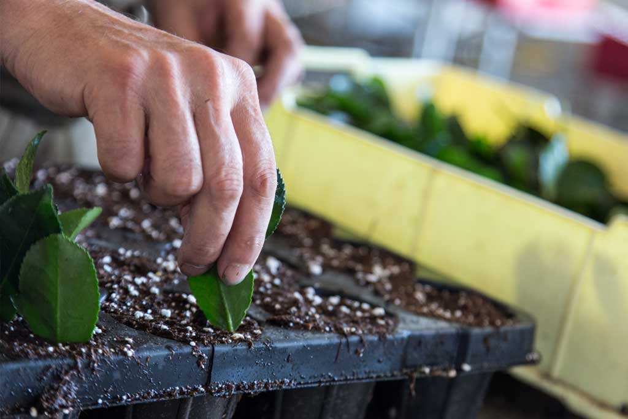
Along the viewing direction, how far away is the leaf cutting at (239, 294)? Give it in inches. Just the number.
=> 19.3
